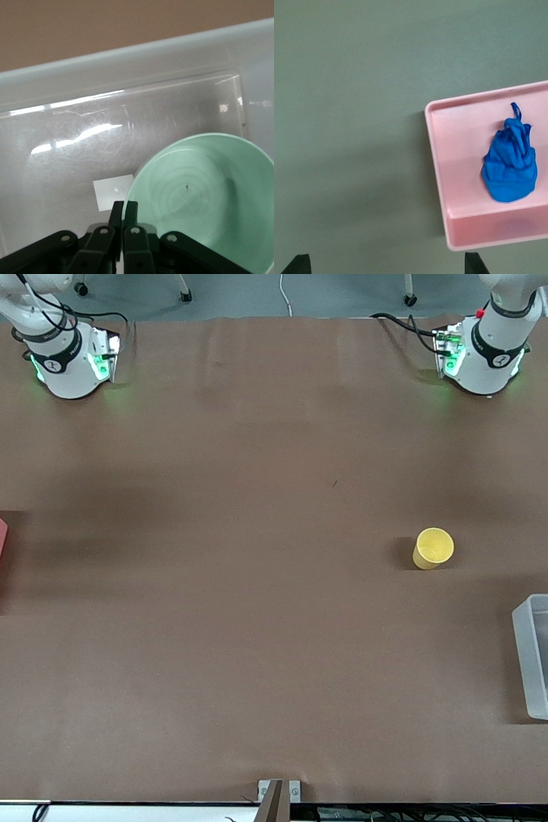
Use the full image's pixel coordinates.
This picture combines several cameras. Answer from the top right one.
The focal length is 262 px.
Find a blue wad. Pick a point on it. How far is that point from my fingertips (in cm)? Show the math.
Where the fingertips would meet: at (387, 258), depth ~ 16.4 cm
Blue wad: at (511, 165), depth ~ 45.6 cm
Forward = object depth - fingertip depth = 45.6 - 16.4 = 29.2 cm
Right of the fingertips ~ 19.6 cm
Down from the fingertips ~ -5.5 cm
Straight-line distance = sqrt(forward**2 + right**2 + down**2) = sqrt(29.2**2 + 19.6**2 + (-5.5)**2) = 35.6 cm
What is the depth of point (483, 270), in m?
0.126
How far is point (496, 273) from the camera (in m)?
0.535
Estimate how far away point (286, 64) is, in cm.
47.1
